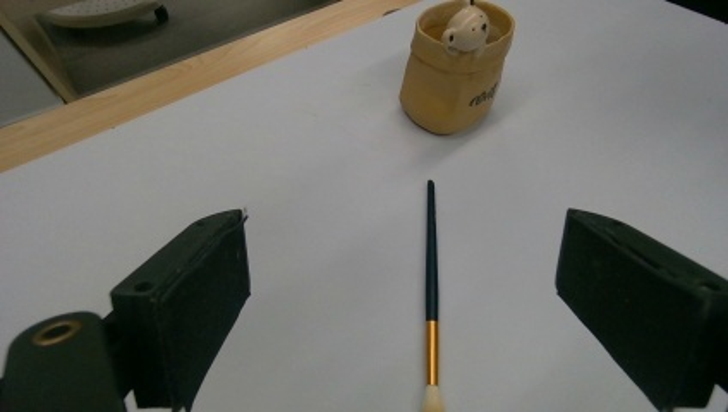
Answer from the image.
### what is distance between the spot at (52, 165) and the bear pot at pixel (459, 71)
33.4cm

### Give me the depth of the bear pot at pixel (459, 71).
26.7cm

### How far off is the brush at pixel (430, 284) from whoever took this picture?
23.5cm

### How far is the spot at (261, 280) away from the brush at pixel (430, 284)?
10.8cm

